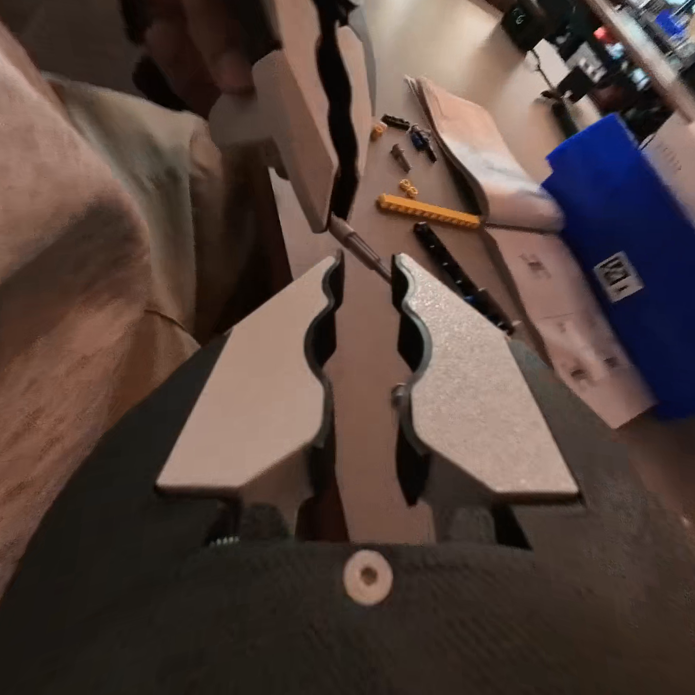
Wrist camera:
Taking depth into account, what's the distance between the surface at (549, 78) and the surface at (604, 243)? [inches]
19.8

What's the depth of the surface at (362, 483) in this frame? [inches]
7.8

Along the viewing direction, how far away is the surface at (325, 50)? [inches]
6.4

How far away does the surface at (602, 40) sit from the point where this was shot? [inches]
69.3

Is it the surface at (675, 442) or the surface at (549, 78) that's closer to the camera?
surface at (675, 442)

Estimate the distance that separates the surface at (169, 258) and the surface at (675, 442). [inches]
16.8

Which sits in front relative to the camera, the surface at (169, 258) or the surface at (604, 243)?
surface at (169, 258)

